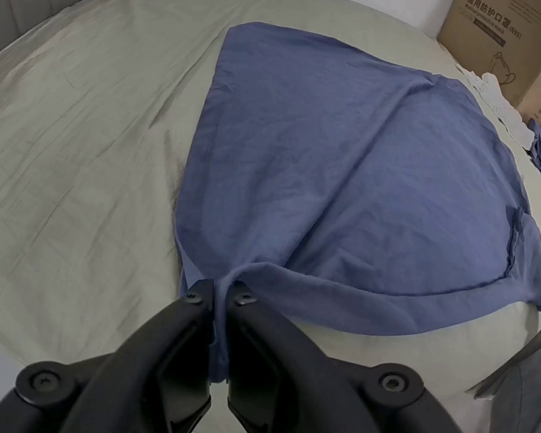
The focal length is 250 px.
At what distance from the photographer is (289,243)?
0.584 ft

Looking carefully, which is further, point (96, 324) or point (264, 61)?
point (264, 61)

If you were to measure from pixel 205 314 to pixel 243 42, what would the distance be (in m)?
0.386

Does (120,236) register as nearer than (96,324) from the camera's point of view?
No

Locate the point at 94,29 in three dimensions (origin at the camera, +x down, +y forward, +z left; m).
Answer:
(-0.348, 0.278, 0.319)

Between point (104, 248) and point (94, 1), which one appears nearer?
point (104, 248)

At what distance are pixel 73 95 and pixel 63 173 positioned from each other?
127 mm

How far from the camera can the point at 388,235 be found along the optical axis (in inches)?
8.27

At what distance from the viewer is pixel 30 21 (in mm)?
255

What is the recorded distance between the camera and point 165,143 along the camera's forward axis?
0.653 feet

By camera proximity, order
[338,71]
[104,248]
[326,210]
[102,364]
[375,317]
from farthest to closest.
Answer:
[338,71] > [326,210] > [375,317] > [104,248] > [102,364]

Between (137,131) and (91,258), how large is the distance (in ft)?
0.418

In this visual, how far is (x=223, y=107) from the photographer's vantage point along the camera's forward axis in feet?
0.773

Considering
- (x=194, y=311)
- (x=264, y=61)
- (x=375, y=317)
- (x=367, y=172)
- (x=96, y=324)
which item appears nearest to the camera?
(x=194, y=311)

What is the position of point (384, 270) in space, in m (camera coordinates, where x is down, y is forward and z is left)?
(0.047, 0.193, -0.097)

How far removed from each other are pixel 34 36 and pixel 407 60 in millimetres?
883

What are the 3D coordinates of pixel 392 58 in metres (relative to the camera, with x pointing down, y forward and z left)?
(-0.333, 0.436, -0.295)

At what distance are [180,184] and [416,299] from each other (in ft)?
0.729

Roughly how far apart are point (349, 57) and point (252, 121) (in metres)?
0.281

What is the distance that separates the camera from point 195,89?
0.242 meters

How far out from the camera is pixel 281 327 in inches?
3.05

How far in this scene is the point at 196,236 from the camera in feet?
0.557

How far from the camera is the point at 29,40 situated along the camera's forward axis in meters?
0.235
